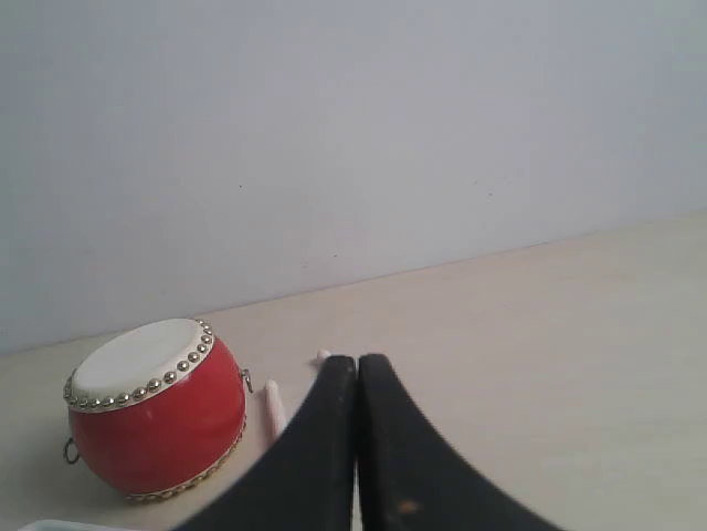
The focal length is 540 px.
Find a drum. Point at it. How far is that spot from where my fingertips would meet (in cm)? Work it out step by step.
Where the fingertips would meet: pixel (358, 396), depth: about 12.0 cm
Drum: pixel (156, 415), depth: about 41.2 cm
Ahead = object depth - fingertip depth = 41.2 - 12.0 = 29.2 cm
Right of the fingertips: about -14.8 cm
Down from the fingertips: about 9.5 cm
Straight-line distance = sqrt(ahead^2 + right^2 + down^2) = sqrt(29.2^2 + (-14.8)^2 + 9.5^2) = 34.1 cm
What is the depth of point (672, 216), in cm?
66.8
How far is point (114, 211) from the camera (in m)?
0.709
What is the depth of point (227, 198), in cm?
69.0
